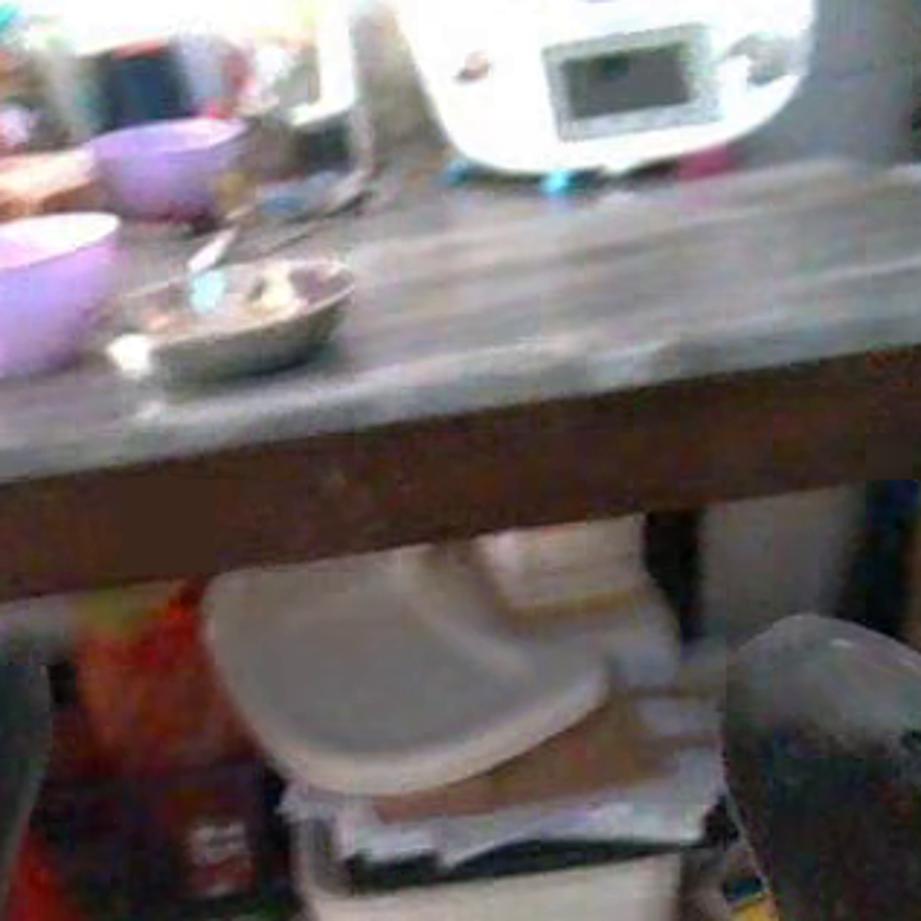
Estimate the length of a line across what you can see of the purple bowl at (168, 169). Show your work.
Actual size ≈ 10.1 cm
Edges: (100, 169), (228, 169)
Size in the image = 228 - 100 = 128 px
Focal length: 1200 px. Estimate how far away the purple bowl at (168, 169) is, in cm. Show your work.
Distance = focal length * actual size / size in the image = 1200 * 10.1 / 128 = 94.7 cm
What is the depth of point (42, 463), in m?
0.54
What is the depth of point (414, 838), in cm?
95.8
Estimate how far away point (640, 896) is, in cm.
98.5
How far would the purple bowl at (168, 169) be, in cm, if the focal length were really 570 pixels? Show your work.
Distance = focal length * actual size / size in the image = 570 * 10.1 / 128 = 45.0 cm
